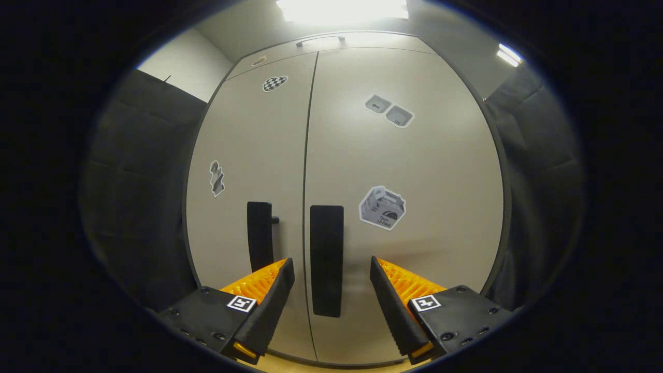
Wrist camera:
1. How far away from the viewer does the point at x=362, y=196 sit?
15.7 cm
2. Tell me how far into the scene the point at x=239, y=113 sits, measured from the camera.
21.0 cm
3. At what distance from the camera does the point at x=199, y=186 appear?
21.4 cm
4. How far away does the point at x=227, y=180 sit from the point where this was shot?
19.7 cm
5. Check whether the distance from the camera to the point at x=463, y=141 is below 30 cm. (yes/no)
yes
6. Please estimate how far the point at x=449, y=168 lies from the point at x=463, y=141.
4.6 cm
